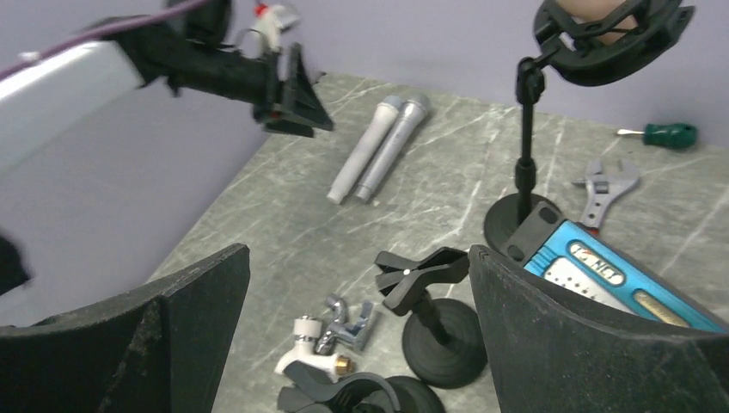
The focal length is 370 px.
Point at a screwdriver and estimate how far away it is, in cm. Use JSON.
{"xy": [674, 137], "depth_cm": 50.4}
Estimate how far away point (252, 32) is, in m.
0.498
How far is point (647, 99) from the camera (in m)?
0.512
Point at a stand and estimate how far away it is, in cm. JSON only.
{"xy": [502, 221], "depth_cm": 52.5}
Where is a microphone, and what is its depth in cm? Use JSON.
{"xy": [388, 107], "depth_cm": 68.4}
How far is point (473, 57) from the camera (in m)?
0.626
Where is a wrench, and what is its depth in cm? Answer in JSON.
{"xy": [609, 185], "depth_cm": 50.9}
